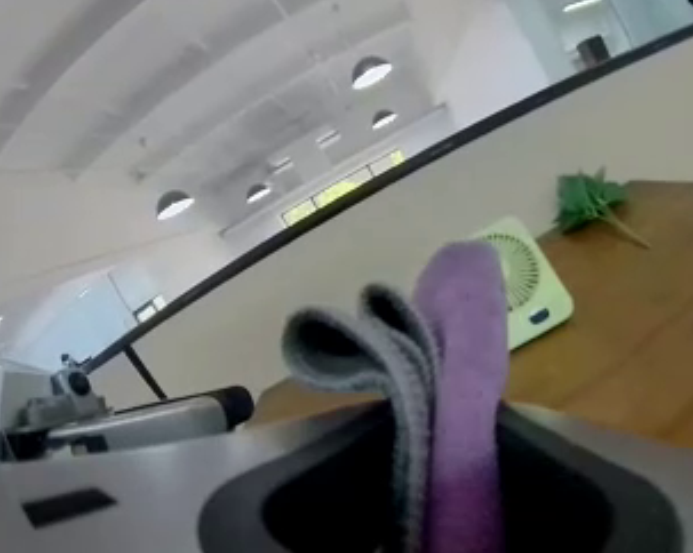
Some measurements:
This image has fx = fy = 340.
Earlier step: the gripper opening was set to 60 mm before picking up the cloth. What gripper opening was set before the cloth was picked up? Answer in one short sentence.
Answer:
The gripper opening was set to 60 mm.
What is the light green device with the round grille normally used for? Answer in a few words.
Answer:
Blowing air to cool someone
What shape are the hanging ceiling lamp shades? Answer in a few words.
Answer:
Rounded domes
What's the distance to the spot at [428, 113] from the camera position? Tell me briefly.
Answer:
Around 5.14 metres.
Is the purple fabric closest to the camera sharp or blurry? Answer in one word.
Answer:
Blurry
The small light-green fan at [527, 284] vs the folded purple-and-grey cloth at [442, 396]: is the first one nearer the camera? True or false?
Answer:
False.
Report the depth value at the spot at [323, 193]. Tell me briefly.
Answer:
Approximately 5.80 metres.
